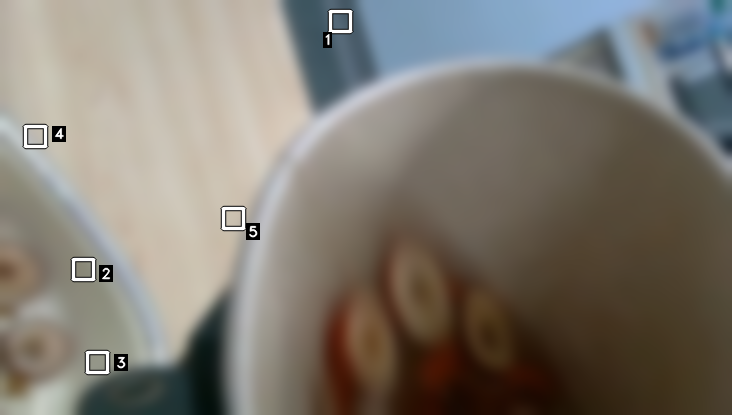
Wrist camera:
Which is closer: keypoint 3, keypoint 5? keypoint 3
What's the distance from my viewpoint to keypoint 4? 13in
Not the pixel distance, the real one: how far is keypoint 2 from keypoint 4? 7in
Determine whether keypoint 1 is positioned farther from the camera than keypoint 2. yes
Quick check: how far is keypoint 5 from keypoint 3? 9in
